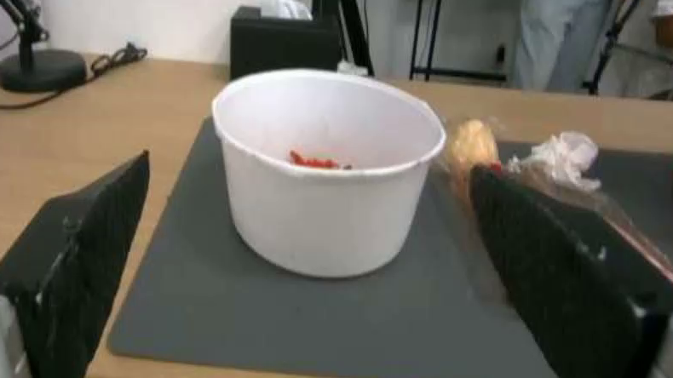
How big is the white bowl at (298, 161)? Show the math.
True size ≈ 18.8 cm
Edge pixels: (216, 129), (416, 208)
Apparent size = √((416 - 216)² + (208 - 129)²) = 215 px
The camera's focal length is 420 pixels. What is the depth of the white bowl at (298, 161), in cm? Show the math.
Distance from the camera = focal length · true size / apparent size = 420 · 18.8 / 215 = 36.7 cm
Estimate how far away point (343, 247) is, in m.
0.36
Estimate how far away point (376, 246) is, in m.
0.37
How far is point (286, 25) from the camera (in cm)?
73.8
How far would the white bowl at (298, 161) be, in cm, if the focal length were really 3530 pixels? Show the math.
Distance from the camera = focal length · true size / apparent size = 3530 · 18.8 / 215 = 308.7 cm
